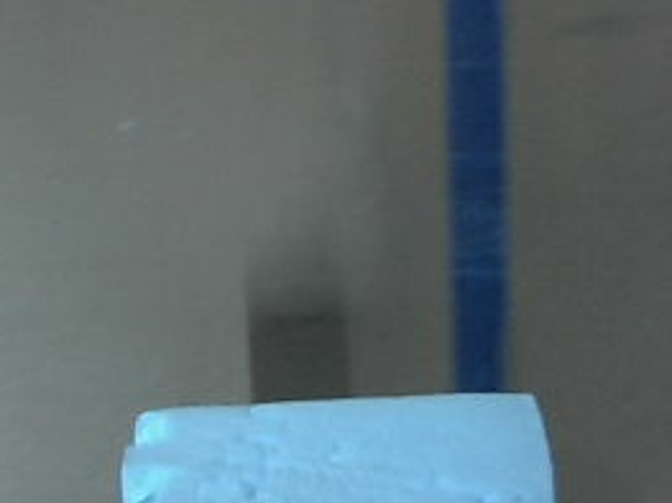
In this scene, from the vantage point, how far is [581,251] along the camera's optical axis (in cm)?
21.0

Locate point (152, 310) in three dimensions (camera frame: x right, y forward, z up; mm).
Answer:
(-33, 212, -11)

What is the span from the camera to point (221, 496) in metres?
0.158

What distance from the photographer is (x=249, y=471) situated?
16.3 cm

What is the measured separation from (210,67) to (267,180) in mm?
22

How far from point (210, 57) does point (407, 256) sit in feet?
0.160

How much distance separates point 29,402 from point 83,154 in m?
0.048

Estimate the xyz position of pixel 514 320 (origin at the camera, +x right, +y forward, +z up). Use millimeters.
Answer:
(31, 213, -12)

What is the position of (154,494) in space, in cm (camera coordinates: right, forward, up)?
(-2.4, 15.8, -3.2)

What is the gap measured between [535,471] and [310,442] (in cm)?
3.1

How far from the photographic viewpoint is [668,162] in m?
0.206

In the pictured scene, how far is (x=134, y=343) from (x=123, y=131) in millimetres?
39

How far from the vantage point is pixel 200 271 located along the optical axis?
0.210m

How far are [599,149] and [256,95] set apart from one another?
2.32 inches

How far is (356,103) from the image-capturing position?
0.665ft

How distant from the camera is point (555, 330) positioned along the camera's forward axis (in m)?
0.213

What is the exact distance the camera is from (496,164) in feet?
0.675

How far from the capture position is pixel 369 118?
0.667 feet
